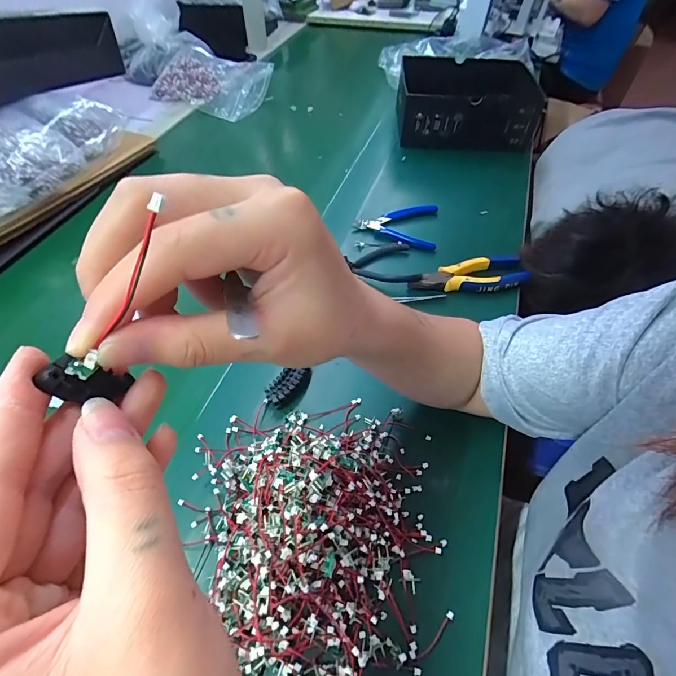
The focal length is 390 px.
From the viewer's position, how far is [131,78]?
935 mm

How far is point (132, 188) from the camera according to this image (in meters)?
0.122

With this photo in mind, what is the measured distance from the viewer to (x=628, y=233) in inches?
18.85

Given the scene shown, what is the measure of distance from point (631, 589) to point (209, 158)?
4.117ft

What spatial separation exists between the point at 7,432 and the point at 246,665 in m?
0.264

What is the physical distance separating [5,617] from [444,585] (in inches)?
11.99

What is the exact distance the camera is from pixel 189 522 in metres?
0.335

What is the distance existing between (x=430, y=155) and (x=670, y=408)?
2.097 feet

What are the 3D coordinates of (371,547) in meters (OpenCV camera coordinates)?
(0.027, 0.170, 0.318)

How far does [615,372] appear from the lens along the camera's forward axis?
236mm

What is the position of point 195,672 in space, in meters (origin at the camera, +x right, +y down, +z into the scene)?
(-0.033, 0.077, 0.090)

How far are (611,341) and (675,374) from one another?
41 millimetres

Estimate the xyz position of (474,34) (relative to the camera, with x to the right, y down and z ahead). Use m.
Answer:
(0.462, -1.026, 1.320)

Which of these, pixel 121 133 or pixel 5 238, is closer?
pixel 5 238

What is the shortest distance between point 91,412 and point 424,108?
741 mm

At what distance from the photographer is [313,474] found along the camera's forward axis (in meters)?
0.303

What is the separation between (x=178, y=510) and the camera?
0.339 meters

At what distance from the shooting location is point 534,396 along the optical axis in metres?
0.292

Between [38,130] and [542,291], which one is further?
[38,130]

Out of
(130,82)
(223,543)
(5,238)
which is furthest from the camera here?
(130,82)

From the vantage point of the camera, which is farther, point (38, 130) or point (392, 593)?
point (38, 130)

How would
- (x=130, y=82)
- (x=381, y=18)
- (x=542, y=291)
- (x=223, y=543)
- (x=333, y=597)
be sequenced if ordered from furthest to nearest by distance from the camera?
(x=381, y=18) → (x=130, y=82) → (x=542, y=291) → (x=223, y=543) → (x=333, y=597)

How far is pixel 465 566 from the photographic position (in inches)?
12.67
